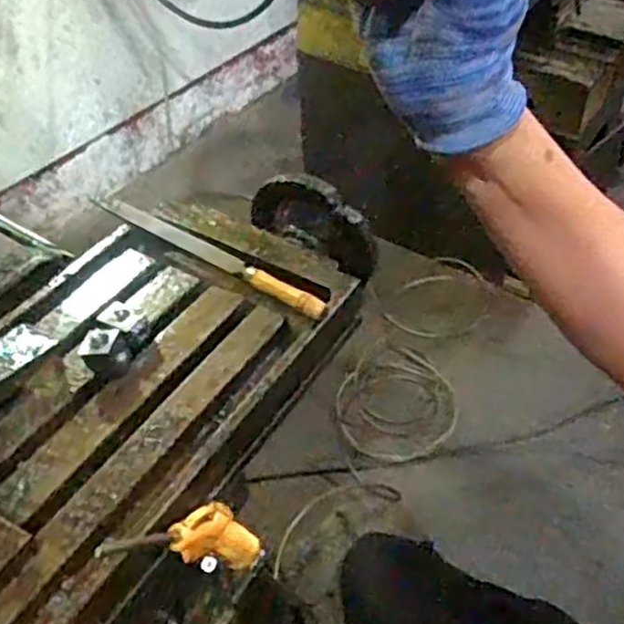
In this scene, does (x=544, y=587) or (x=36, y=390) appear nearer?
(x=36, y=390)

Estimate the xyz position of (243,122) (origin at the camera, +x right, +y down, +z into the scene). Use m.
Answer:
(-0.233, -0.669, 2.577)

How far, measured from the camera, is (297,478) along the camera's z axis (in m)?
1.52

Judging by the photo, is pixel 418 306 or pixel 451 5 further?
pixel 418 306

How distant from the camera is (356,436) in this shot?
5.219 ft

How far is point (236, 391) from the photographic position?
603 mm

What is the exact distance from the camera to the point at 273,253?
682 millimetres

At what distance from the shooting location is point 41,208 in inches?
82.50

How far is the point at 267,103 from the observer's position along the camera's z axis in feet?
8.65

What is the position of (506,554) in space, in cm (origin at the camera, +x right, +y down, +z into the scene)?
(38.9, 48.1, 138.1)

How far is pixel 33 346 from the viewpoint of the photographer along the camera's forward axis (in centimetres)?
58.4

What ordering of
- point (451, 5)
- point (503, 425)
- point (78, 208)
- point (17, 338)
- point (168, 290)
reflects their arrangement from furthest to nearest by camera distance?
point (78, 208) > point (503, 425) > point (168, 290) > point (17, 338) > point (451, 5)

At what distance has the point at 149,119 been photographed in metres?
2.26

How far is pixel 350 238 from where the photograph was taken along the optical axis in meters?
0.78

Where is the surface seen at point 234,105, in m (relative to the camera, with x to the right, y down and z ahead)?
(-0.253, -0.704, 2.490)

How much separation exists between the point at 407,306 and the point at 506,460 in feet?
1.64

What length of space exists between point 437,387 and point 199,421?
1.17 meters

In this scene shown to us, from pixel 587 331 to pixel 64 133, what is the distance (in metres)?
1.97

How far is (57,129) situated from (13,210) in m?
0.25

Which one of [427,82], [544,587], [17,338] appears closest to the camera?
[427,82]

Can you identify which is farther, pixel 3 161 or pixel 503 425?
pixel 3 161

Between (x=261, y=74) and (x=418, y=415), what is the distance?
1.46 m

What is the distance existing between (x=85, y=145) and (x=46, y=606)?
186.9cm
